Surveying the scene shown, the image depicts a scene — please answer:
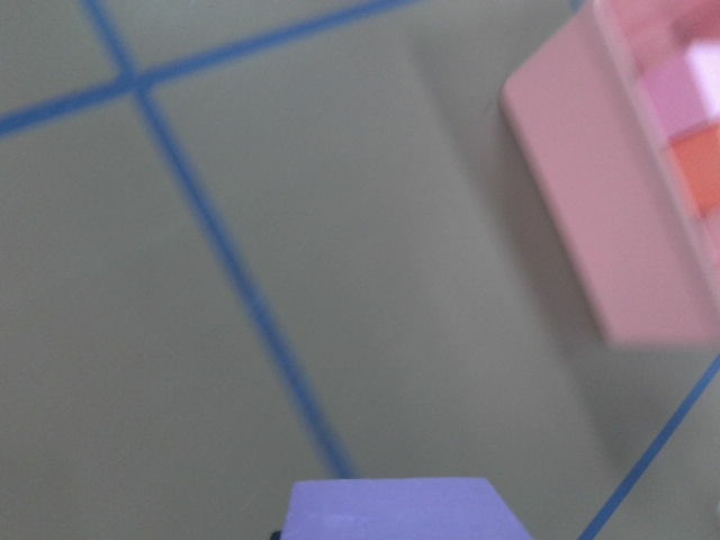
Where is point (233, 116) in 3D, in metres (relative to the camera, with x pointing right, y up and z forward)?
(-0.071, 0.088, 0.294)

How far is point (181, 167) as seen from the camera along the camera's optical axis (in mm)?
279

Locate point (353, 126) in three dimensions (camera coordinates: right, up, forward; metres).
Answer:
(-0.004, 0.091, 0.327)

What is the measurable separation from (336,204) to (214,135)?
79mm

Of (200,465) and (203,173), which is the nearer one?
(200,465)

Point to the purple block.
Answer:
[393, 510]

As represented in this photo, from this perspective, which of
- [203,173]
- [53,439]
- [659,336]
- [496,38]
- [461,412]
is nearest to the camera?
[53,439]

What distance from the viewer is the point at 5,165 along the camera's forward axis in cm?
24.4

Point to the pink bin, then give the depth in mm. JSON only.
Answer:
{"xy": [584, 191], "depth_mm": 361}

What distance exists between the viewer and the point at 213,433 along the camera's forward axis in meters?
0.261

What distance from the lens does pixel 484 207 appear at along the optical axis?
0.357 m

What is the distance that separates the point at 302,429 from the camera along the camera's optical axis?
0.280 meters

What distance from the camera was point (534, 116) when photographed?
1.233 feet

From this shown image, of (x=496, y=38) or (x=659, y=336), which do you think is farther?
(x=496, y=38)

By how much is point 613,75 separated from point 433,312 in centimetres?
17.9

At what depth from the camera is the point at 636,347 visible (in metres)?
0.395

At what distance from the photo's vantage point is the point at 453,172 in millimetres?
352

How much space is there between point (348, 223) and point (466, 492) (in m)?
0.212

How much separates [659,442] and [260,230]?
13.46 inches
